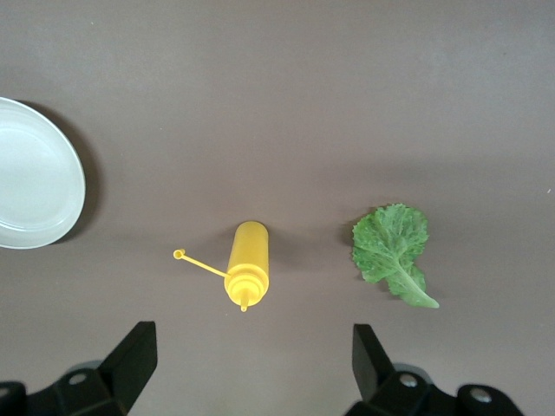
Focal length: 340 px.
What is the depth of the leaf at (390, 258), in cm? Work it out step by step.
Physical size ≈ 9.4 cm
Opposite edges: (356, 263), (419, 255)
Size in pixels = √((419 - 356)² + (263 - 255)²) = 64 px
Depth = focal length · physical size / size in pixels = 340 · 9.4 / 64 = 49.9 cm
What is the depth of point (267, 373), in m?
0.563
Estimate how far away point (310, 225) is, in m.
0.483
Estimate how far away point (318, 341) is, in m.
0.545
